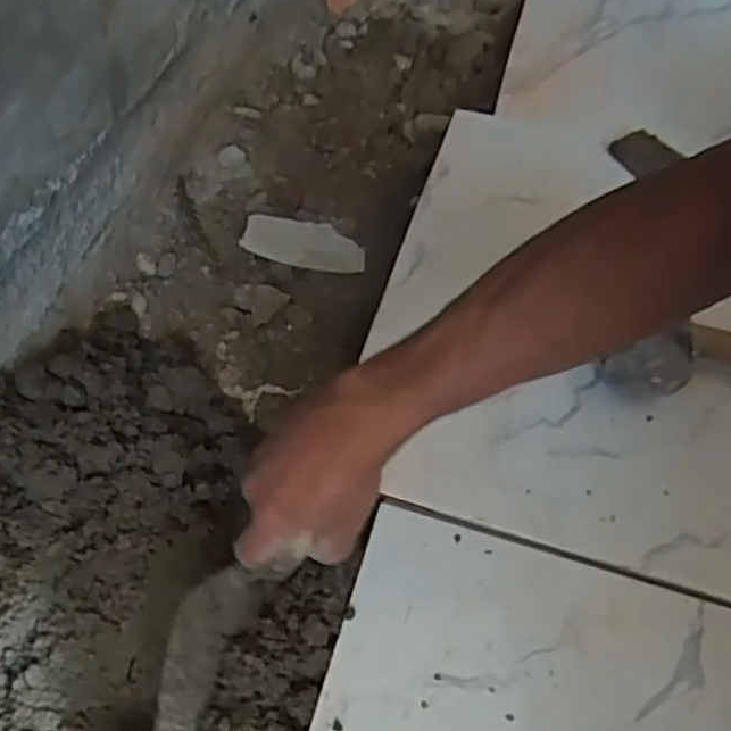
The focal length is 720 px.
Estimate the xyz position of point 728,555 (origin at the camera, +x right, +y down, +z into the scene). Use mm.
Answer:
(259, 137, 550)

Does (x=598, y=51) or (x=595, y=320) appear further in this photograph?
(x=598, y=51)

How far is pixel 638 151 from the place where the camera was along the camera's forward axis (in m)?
0.817

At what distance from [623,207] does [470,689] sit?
0.316m

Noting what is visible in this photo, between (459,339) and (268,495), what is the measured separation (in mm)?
140

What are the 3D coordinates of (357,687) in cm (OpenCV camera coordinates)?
(-0.7, 21.2, 47.6)

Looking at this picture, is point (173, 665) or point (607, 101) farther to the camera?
point (607, 101)

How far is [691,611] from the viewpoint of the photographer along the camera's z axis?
1.714ft

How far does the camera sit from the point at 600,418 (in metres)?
0.608

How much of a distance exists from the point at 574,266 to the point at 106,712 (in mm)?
414

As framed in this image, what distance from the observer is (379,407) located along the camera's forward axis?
15.32 inches

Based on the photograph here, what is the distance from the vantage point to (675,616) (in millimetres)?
520

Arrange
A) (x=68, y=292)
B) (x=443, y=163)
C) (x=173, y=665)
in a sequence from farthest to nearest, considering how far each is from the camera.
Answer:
(x=443, y=163) → (x=68, y=292) → (x=173, y=665)

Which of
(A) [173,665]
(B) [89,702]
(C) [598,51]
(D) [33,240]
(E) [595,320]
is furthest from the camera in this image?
(C) [598,51]

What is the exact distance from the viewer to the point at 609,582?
53.1cm

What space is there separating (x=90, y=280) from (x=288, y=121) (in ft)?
1.122

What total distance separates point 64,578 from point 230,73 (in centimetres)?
63.8

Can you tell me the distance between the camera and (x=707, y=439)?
1.994 feet

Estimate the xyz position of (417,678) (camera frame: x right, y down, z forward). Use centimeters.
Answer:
(3.3, 20.7, 48.2)

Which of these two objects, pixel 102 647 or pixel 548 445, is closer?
pixel 102 647

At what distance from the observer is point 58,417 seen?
560 millimetres

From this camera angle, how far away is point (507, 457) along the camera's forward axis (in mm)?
588

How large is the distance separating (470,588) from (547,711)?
0.289ft
